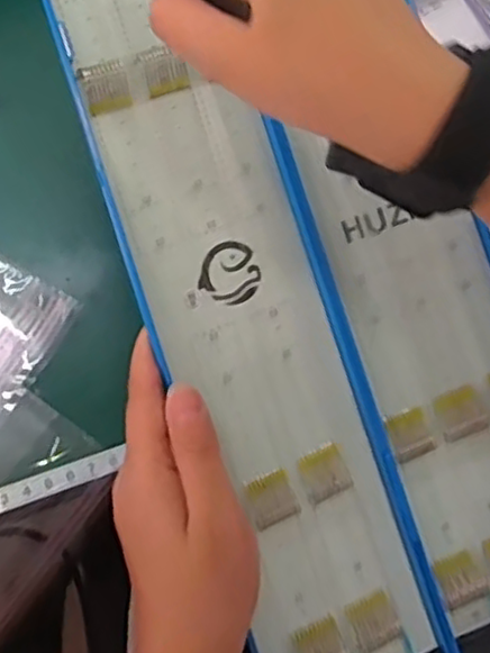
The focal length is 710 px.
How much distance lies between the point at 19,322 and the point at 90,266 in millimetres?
46

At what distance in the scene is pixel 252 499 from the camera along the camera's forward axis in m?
0.35

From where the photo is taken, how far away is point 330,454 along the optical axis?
1.168ft

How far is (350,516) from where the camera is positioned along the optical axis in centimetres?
36.3

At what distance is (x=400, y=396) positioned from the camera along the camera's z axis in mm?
368

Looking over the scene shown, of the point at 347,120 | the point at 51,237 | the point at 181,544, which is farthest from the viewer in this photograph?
the point at 51,237

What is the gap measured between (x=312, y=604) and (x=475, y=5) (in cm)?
36.7

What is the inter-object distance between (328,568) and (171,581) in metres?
0.09

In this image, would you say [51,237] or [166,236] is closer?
[166,236]

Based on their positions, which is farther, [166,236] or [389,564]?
[389,564]

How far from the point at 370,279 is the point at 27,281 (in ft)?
0.57

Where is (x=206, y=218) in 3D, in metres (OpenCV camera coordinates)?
(-0.018, -0.051, 0.330)

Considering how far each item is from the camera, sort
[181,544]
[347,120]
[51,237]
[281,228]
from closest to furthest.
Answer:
[347,120]
[181,544]
[281,228]
[51,237]

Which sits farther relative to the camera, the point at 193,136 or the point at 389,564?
the point at 389,564

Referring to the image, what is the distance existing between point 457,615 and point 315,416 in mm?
122

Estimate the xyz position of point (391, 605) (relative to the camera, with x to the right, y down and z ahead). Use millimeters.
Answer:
(67, 124, 375)

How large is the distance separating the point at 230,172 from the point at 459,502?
197 mm

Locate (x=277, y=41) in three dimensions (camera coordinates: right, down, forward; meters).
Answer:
(0.011, -0.091, 0.216)

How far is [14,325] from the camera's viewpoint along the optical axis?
360 millimetres

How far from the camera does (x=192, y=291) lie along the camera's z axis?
13.06 inches

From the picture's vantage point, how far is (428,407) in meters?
0.37

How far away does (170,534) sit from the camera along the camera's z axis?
0.31 m

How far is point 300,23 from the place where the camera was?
0.21m
